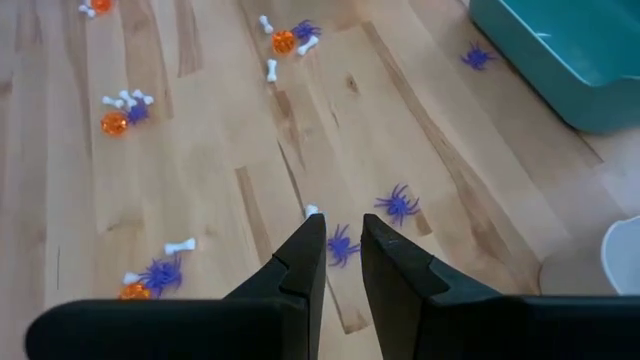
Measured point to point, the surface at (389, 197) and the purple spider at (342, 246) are 0.054 metres apart.
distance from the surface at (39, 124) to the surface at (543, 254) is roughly 0.476 metres
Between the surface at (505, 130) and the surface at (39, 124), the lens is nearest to the surface at (505, 130).
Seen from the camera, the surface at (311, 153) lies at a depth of 0.282 metres.
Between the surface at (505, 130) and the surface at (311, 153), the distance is 0.163 metres.
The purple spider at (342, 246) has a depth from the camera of 0.246 metres.
